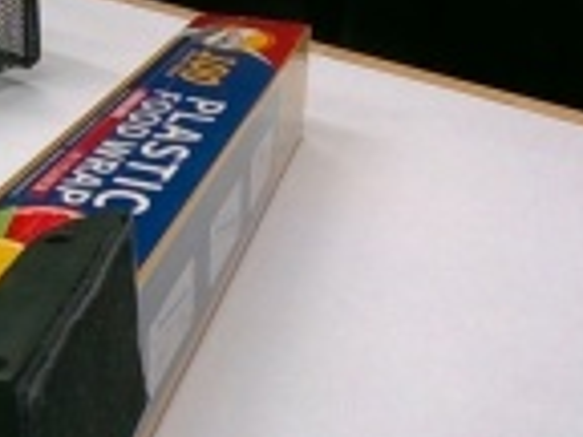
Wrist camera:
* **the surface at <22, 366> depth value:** 7.0 centimeters
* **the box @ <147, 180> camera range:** 24.3 centimeters
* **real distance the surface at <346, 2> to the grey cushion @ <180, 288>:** not in the image
